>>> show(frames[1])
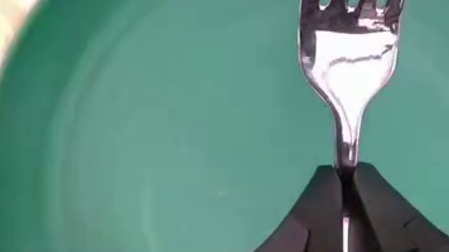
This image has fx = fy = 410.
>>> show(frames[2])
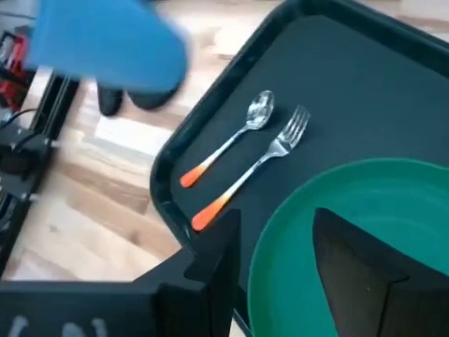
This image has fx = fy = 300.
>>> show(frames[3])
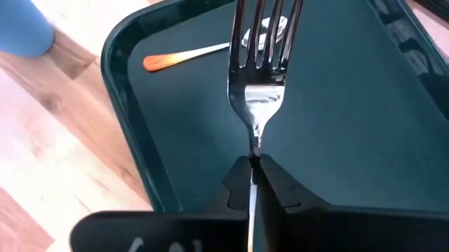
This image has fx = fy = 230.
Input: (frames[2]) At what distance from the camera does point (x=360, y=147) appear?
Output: Its depth is about 0.315 m.
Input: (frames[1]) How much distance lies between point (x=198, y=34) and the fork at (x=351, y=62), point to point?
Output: I'd say 0.084 m.
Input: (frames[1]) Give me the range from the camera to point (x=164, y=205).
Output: Its depth is about 0.189 m.
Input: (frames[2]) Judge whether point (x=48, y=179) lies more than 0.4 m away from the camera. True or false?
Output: true
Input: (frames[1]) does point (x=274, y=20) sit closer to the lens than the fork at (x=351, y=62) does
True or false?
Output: false
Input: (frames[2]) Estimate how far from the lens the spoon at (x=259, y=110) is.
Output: 0.375 m.
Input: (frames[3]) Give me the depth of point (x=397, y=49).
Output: About 0.271 m.
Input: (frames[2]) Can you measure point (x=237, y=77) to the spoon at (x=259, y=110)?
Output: 0.073 m or so.
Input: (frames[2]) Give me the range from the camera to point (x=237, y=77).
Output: Approximately 0.418 m.
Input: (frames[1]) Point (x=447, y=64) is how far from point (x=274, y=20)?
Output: Looks like 0.071 m.
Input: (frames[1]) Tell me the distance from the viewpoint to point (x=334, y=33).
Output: I'd estimate 0.103 m.
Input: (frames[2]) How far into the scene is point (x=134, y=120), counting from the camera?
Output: Close to 0.516 m.
